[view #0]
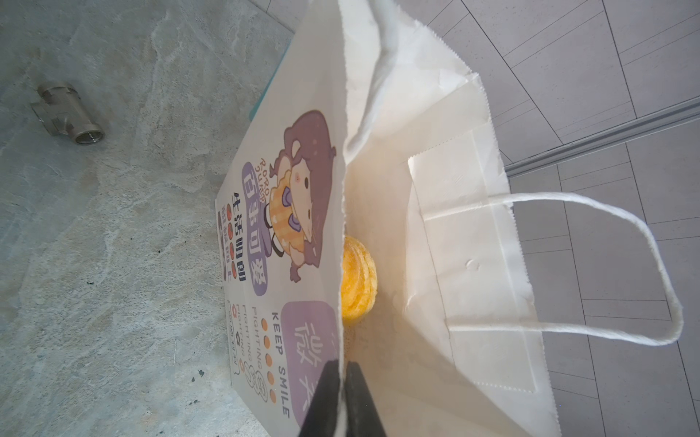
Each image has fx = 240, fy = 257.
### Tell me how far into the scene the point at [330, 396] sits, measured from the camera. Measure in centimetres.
7.2 cm

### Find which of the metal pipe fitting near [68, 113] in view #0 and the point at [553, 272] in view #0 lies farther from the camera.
the point at [553, 272] in view #0

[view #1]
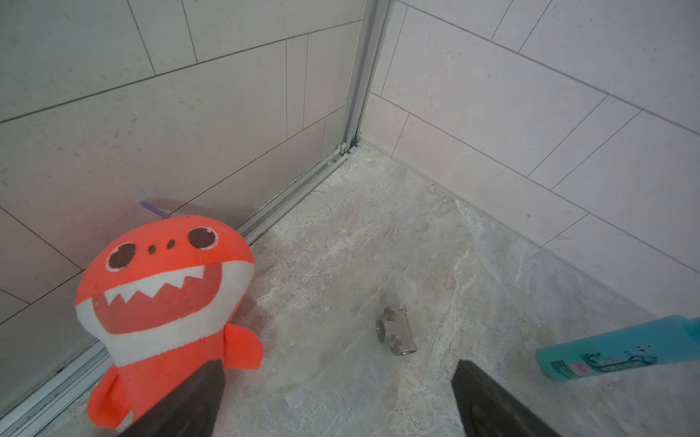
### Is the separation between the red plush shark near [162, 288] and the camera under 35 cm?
yes

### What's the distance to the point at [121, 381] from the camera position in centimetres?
17.5 cm

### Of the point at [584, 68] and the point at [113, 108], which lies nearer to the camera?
the point at [113, 108]

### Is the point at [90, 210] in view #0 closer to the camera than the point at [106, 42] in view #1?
no

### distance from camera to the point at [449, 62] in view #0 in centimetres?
15.3 cm

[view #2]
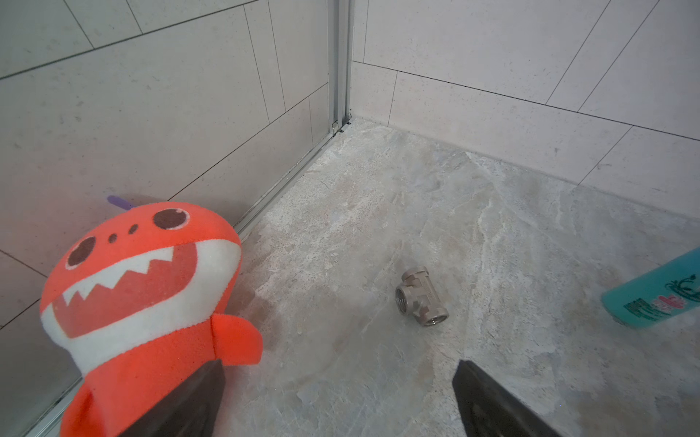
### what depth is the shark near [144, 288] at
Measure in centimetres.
14.4 cm

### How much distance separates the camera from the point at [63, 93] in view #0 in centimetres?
22.6 cm

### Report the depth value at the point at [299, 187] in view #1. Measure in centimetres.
39.1 cm

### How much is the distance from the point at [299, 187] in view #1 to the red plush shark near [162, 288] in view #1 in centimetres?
24.8 cm

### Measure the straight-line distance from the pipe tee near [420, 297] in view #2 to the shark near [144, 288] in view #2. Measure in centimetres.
20.0 cm

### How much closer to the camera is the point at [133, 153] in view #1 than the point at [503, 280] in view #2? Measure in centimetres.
5.6 cm

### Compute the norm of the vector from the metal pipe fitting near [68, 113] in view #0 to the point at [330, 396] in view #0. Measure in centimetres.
32.5 cm

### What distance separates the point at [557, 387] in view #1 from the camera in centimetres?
28.4 cm

